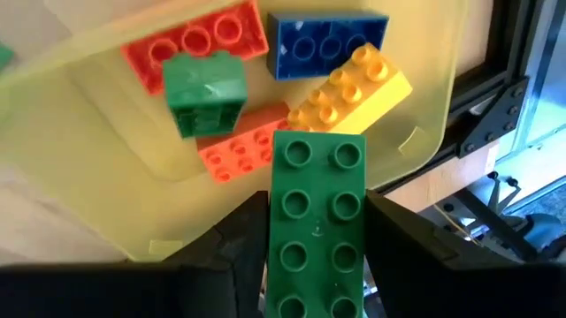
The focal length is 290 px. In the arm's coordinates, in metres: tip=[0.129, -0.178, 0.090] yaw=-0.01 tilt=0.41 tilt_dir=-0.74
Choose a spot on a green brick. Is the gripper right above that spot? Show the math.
Green brick: pixel (315, 261)
Spot straight below the gripper: (309, 208)
Error right in the picture ≈ -0.006 m (measured in the arm's xy plane; from this camera angle, the point appears right of the landing spot)
Error up in the picture ≈ -0.003 m
Picture right, in the arm's axes = (cos(yaw), sin(yaw)) = (cos(-0.01), sin(-0.01)) = (1.000, -0.010)
Picture up, in the arm's axes = (-sin(yaw), cos(yaw)) = (0.010, 1.000)
Move = error right × picture right + error up × picture up = -0.006 × (1.000, -0.010) + (-0.003) × (0.010, 1.000) = (-0.006, -0.003) m
Goal = tip + move = (0.129, -0.178) + (-0.006, -0.003) = (0.123, -0.181) m
Length of the move = √((-0.006)² + (-0.003)²) = 0.007 m
Lined up (within 0.02 m)? 0.007 < 0.02, so yes
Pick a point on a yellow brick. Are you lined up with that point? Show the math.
Yellow brick: pixel (366, 87)
Spot straight below the gripper: (309, 208)
Error right in the picture ≈ 0.052 m
Error up in the picture ≈ 0.022 m
Picture right, in the arm's axes = (cos(yaw), sin(yaw)) = (cos(-0.01), sin(-0.01)) = (1.000, -0.010)
Picture up, in the arm's axes = (-sin(yaw), cos(yaw)) = (0.010, 1.000)
Move = error right × picture right + error up × picture up = 0.052 × (1.000, -0.010) + 0.022 × (0.010, 1.000) = (0.052, 0.021) m
Goal = tip + move = (0.129, -0.178) + (0.052, 0.021) = (0.181, -0.157) m
Length of the move = √(0.052² + 0.021²) = 0.056 m
Lined up (within 0.02 m)? 0.056 ≥ 0.02, so no
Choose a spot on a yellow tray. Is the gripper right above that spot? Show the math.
Yellow tray: pixel (93, 144)
Spot straight below the gripper: (309, 208)
Error right in the picture ≈ -0.099 m
Error up in the picture ≈ -0.016 m (measured in the arm's xy plane; from this camera angle, the point appears above the landing spot)
Picture right, in the arm's axes = (cos(yaw), sin(yaw)) = (cos(-0.01), sin(-0.01)) = (1.000, -0.010)
Picture up, in the arm's axes = (-sin(yaw), cos(yaw)) = (0.010, 1.000)
Move = error right × picture right + error up × picture up = -0.099 × (1.000, -0.010) + (-0.016) × (0.010, 1.000) = (-0.099, -0.015) m
Goal = tip + move = (0.129, -0.178) + (-0.099, -0.015) = (0.030, -0.193) m
Length of the move = √((-0.099)² + (-0.015)²) = 0.100 m
Lined up (within 0.02 m)? 0.100 ≥ 0.02, so no
